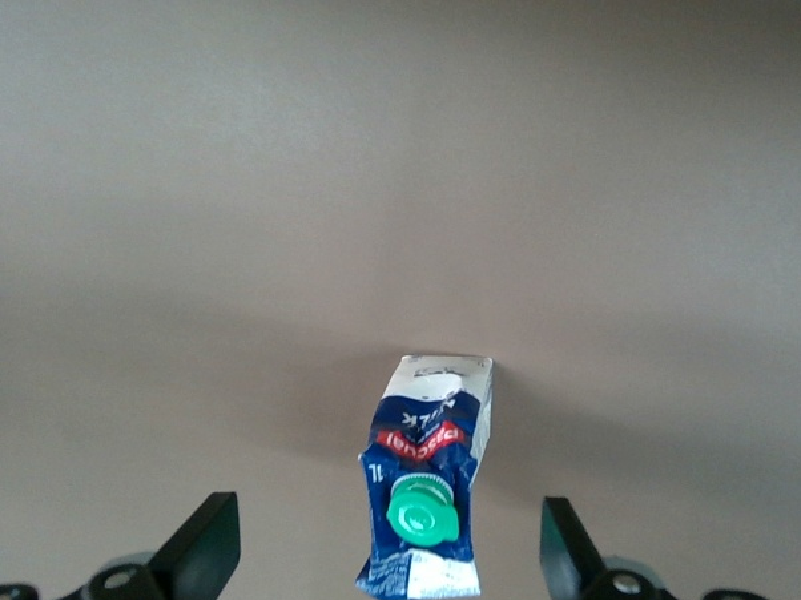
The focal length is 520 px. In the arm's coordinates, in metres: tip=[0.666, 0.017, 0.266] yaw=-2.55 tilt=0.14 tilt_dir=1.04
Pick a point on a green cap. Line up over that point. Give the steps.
Green cap: at (421, 512)
Going straight down, the gripper lands at: (452, 338)
Gap right in the picture ≈ -0.002 m
Gap up in the picture ≈ -0.042 m
Picture right, in the arm's axes = (cos(yaw), sin(yaw)) = (cos(-2.55), sin(-2.55)) = (-0.830, -0.558)
Picture up, in the arm's axes = (-sin(yaw), cos(yaw)) = (0.558, -0.830)
Move = gap right × picture right + gap up × picture up = -0.002 × (-0.830, -0.558) + (-0.042) × (0.558, -0.830) = (-0.022, 0.036) m
New position = tip + move = (0.666, 0.017) + (-0.022, 0.036) = (0.644, 0.053) m
Distance to move = √((-0.022)² + 0.036²) = 0.042 m
Lined up before moving (within 0.02 m)? 0.042 ≥ 0.02, so no
